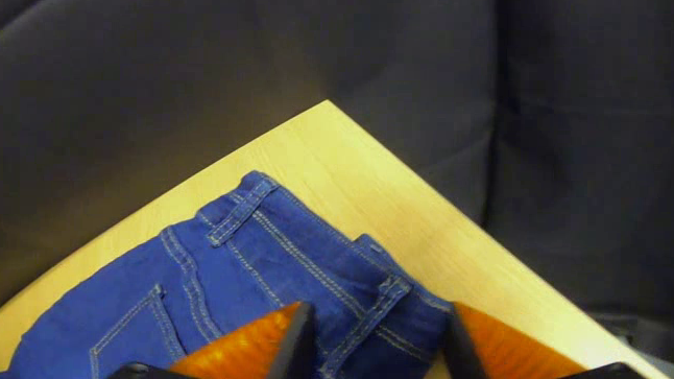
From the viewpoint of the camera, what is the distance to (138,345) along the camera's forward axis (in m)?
0.15

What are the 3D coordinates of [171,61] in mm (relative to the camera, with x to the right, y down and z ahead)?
(-127, -105, 215)

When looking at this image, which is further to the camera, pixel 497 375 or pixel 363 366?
pixel 363 366

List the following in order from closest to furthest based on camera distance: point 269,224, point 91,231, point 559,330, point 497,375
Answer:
point 497,375 → point 559,330 → point 269,224 → point 91,231

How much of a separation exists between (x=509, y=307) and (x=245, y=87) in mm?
256

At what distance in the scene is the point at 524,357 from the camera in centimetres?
8.0

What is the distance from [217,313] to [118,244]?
0.542 ft

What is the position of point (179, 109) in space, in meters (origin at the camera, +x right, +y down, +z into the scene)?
(-0.128, -0.070, 0.243)

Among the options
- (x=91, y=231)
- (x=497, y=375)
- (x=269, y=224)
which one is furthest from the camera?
(x=91, y=231)

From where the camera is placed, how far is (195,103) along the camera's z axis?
0.812 feet

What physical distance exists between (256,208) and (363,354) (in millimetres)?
111

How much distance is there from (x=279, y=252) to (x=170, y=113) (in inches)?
6.31

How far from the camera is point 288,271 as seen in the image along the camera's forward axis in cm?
16.9

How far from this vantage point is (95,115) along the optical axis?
0.675 ft

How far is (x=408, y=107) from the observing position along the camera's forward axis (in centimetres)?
37.5

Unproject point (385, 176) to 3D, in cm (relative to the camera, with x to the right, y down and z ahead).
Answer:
(3.2, -0.9, 22.0)

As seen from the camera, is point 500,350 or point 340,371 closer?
point 500,350

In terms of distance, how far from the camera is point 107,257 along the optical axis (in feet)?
0.81

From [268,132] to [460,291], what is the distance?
0.735 ft

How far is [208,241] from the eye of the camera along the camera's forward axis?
192 mm

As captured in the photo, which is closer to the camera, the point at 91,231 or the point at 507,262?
the point at 507,262

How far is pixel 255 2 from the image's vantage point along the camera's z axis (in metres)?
0.22

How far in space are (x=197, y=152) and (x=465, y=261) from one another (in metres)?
0.23
